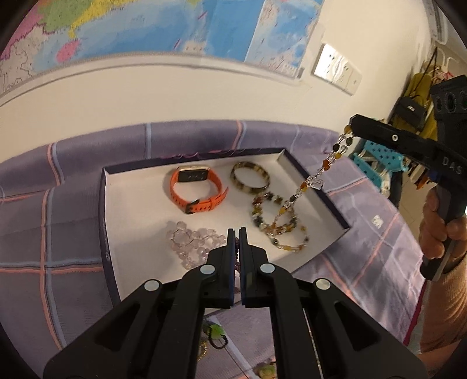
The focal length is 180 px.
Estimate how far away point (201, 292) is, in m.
0.066
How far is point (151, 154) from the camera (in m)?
0.259
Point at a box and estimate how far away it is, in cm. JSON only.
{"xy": [137, 207], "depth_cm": 18.6}
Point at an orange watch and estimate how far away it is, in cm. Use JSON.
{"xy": [193, 173], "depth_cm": 22.6}
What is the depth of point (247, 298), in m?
0.066
